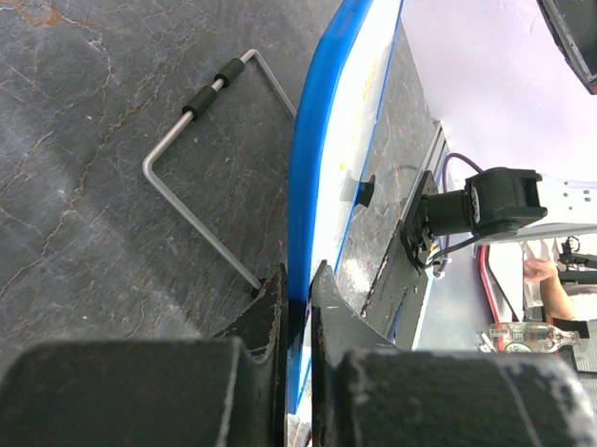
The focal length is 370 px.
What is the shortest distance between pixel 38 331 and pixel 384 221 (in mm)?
367

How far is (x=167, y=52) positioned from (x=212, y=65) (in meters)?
0.037

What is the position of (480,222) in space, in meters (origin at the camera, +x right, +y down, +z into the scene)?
(0.237, -0.002, 0.480)

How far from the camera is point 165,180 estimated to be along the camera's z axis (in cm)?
21.0

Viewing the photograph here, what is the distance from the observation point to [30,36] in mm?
165

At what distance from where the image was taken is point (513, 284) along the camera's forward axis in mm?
1065

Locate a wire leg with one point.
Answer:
(197, 223)

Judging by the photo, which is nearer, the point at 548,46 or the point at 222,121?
the point at 222,121

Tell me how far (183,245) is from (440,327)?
1.566 ft

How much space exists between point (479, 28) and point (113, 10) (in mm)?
653

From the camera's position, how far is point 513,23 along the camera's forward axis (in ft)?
2.047

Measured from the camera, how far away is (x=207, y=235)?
22.6 cm

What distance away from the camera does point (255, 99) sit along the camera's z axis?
286 mm

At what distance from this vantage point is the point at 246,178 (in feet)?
0.864

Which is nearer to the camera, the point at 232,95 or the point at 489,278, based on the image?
the point at 232,95

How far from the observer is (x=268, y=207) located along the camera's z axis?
0.279 meters

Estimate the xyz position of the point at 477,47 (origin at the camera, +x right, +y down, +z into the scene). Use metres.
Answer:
(0.323, -0.319, 0.663)

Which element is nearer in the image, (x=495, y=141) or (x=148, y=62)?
(x=148, y=62)
